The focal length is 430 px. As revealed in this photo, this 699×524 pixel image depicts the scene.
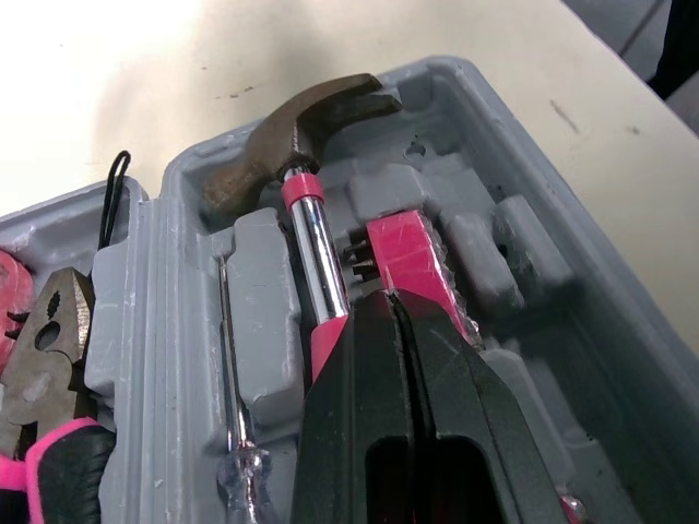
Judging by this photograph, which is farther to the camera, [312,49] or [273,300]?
[312,49]

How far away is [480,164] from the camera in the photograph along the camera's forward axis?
13.3 cm

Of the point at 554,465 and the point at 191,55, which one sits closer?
the point at 554,465

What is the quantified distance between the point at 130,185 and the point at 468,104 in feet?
0.397

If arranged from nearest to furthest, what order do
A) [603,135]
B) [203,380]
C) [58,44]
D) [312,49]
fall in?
[203,380] < [603,135] < [312,49] < [58,44]

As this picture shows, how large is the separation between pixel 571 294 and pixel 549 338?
0.043 ft

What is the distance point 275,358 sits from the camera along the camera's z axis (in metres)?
0.108

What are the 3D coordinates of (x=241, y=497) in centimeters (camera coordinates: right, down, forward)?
(-2.5, 5.3, 9.6)

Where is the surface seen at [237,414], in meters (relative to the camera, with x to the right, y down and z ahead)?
(-0.029, 0.038, 0.106)

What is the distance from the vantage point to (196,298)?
12.4 cm

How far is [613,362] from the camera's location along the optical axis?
0.093 m

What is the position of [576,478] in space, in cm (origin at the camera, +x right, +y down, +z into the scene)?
(4.7, 4.5, 8.9)

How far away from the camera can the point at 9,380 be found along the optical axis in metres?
0.125

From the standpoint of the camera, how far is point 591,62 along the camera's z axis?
0.155 metres

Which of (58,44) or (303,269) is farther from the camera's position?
(58,44)

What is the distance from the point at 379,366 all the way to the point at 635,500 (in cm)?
6.5

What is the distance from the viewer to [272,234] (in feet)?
0.417

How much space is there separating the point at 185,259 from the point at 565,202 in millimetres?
108

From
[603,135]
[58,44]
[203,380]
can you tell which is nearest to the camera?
[203,380]

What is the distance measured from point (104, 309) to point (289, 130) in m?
0.078

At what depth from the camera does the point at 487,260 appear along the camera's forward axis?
0.110 m

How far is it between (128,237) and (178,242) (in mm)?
21

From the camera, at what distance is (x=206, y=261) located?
133 millimetres
